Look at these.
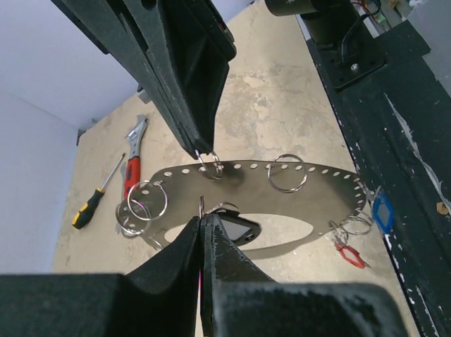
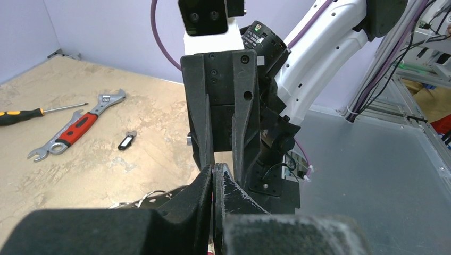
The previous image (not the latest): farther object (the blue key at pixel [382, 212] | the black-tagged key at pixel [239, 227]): blue key
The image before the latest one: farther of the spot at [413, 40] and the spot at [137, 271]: spot at [413, 40]
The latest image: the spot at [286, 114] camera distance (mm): 415
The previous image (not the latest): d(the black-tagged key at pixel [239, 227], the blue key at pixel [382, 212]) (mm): 219
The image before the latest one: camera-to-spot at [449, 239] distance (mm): 271
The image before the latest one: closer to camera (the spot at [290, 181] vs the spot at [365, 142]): spot at [290, 181]
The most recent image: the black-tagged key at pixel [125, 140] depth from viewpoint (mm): 533
